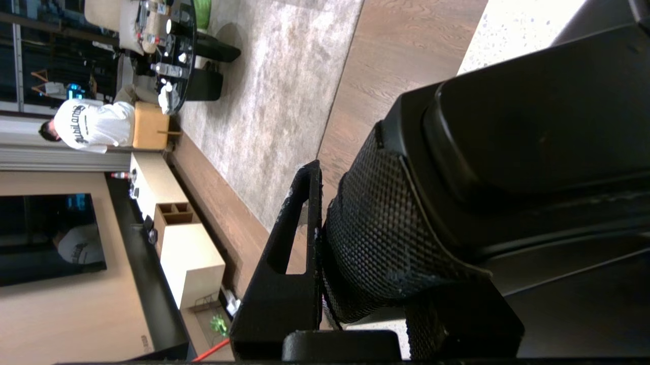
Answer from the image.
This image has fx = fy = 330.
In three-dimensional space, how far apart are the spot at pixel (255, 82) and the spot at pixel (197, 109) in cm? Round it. 117 cm or so.
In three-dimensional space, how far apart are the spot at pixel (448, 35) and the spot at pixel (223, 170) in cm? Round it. 212 cm or so.
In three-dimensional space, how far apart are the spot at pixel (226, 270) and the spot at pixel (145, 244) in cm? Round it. 96 cm or so.
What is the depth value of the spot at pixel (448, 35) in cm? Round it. 126 cm.
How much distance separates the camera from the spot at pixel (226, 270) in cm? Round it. Roughly 283 cm.
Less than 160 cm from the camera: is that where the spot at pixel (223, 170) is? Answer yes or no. No
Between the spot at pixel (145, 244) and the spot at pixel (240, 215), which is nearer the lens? Pretty sure it's the spot at pixel (240, 215).
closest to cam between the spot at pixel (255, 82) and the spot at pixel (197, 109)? The spot at pixel (255, 82), it seems.
